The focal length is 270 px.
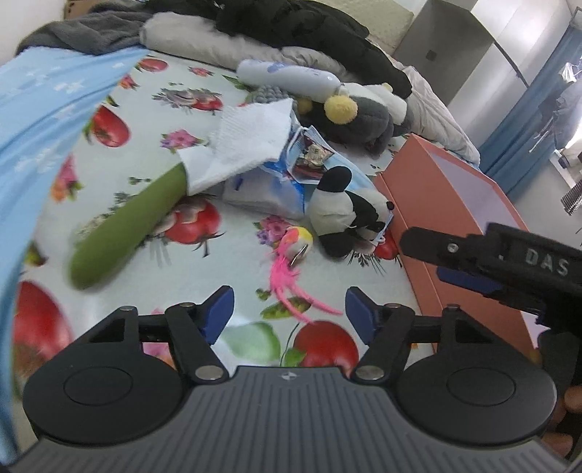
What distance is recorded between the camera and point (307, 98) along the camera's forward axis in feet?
1.46

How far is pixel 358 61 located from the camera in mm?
583

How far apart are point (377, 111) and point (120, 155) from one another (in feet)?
1.35

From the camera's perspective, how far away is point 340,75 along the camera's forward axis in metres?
0.61

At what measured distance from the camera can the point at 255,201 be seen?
30.1 cm

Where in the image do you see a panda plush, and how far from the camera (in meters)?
[346,211], 0.300 meters

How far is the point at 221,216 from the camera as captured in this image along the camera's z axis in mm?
285

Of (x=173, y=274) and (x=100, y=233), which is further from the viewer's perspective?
(x=173, y=274)

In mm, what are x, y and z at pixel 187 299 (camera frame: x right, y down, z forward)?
(-87, 58, 213)

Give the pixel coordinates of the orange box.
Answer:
(447, 203)

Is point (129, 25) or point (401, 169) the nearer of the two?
point (401, 169)

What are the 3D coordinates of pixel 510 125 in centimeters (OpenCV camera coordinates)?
(201.7, -96.3, 175.5)

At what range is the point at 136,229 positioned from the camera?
210 millimetres

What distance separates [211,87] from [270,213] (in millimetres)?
315

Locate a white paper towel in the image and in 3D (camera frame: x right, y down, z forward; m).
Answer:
(251,142), at (-0.041, -0.092, 0.275)

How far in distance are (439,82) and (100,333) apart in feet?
8.04

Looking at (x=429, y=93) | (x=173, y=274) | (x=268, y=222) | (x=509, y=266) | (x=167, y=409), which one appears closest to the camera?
(x=167, y=409)

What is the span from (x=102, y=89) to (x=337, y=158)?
40.5 cm

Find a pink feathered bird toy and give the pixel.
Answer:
[297,254]

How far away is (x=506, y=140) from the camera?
5.971ft

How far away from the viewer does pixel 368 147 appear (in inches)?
20.95

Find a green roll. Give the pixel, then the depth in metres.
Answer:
[127, 226], 0.203 metres

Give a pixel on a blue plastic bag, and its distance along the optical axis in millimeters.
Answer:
[276, 185], 293 millimeters
